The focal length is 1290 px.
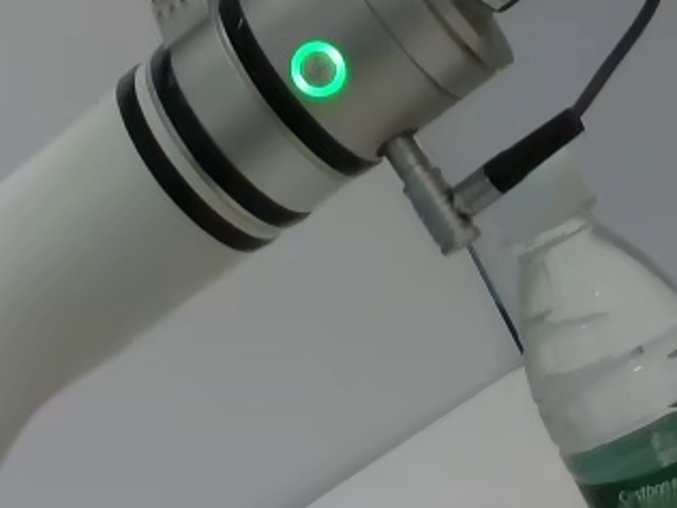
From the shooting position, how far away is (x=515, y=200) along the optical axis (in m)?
0.399

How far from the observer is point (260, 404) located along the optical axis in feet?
2.872

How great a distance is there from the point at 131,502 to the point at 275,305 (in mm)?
161

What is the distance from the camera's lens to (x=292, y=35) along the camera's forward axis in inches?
13.04

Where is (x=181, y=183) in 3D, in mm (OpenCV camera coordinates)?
(-42, -19, 346)

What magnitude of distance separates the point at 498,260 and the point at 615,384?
1.768 feet

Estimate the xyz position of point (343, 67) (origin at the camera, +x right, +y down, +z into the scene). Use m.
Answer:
(0.001, -0.048, 0.331)

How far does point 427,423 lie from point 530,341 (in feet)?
1.694

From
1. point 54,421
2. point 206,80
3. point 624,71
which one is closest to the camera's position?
point 206,80

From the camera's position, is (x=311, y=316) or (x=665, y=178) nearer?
(x=665, y=178)

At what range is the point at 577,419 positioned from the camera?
15.78 inches

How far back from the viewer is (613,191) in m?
0.783

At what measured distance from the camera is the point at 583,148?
78.7cm

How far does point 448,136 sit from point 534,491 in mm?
303

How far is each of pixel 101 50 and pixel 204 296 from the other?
0.585ft

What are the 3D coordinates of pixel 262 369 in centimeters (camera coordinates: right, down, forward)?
(-5.1, 7.8, 87.9)

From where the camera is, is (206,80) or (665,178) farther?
(665,178)

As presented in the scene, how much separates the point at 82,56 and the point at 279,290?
0.205 metres

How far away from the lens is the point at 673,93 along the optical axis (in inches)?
27.61

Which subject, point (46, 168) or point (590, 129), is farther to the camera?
point (590, 129)

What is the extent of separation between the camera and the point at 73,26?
0.852 m

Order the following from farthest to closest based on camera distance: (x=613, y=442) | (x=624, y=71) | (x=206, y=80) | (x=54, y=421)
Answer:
(x=54, y=421)
(x=624, y=71)
(x=613, y=442)
(x=206, y=80)

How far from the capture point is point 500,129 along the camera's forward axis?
0.852 metres
